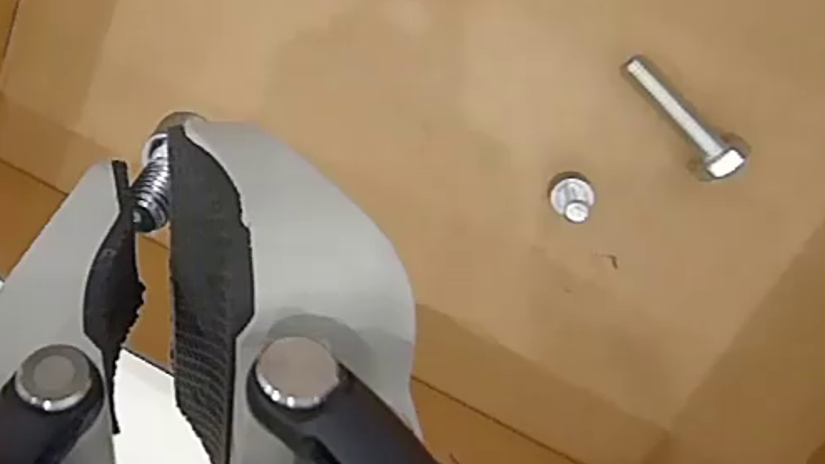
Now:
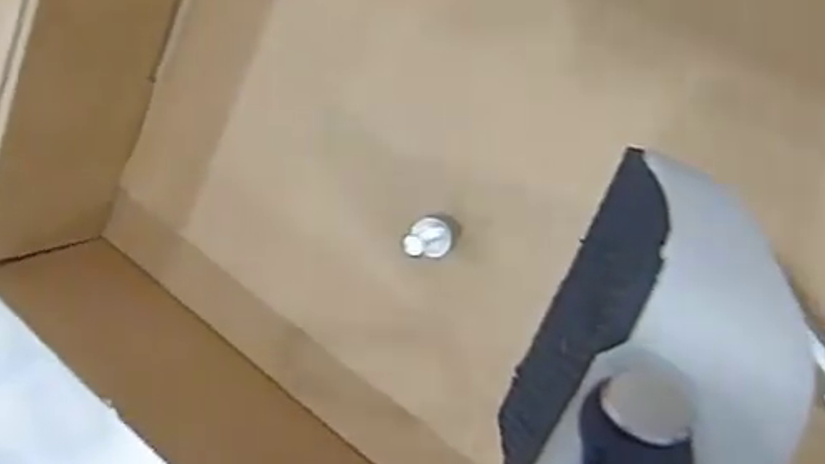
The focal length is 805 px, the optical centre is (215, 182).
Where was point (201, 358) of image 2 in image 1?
hidden
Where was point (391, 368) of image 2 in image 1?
hidden
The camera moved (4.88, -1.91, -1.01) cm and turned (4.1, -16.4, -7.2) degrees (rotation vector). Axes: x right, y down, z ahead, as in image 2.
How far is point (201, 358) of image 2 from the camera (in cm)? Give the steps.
Match in image 1: hidden, so can't triangulate
Estimated depth ≈ 28.8 cm
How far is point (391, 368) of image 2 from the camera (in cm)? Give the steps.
Match in image 1: hidden, so can't triangulate
Estimated depth ≈ 26.1 cm
